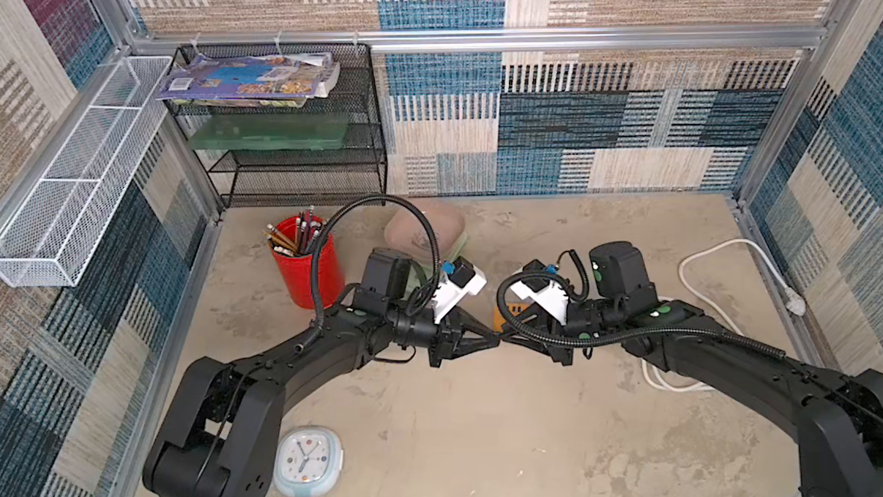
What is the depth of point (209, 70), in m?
0.908
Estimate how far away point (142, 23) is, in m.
0.937
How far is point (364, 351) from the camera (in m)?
0.680
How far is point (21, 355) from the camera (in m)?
0.723
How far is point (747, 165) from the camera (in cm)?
121.1
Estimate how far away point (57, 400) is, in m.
0.788
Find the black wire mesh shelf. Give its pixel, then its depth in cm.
(330, 147), 95.1 cm
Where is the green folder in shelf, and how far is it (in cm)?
(222, 131), 100.8 cm
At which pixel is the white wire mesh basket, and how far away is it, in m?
(42, 245), 0.706 m
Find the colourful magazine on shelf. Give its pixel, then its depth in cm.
(288, 80), 83.0 cm
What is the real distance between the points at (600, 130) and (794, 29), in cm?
36.7
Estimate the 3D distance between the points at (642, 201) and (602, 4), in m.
0.452
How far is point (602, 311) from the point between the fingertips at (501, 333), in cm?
15.4
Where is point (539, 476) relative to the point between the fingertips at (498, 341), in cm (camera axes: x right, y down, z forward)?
6.6, 21.6, 4.4
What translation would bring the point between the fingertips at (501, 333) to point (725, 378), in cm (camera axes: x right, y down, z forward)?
21.2, 0.9, -25.1
